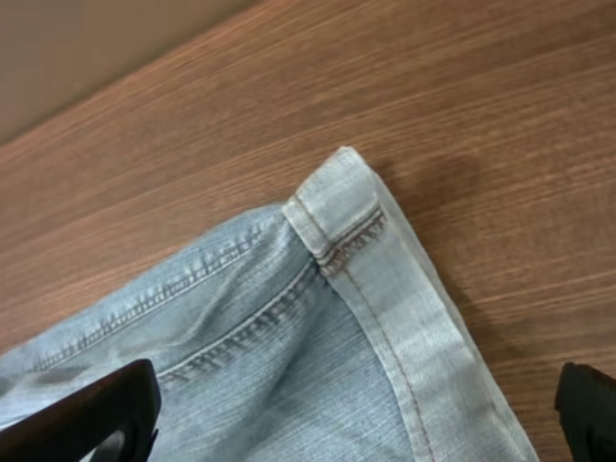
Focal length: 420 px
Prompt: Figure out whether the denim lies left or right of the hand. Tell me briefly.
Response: To reach the denim, the hand has to go left.

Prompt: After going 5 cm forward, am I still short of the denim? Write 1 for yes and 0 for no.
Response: 1

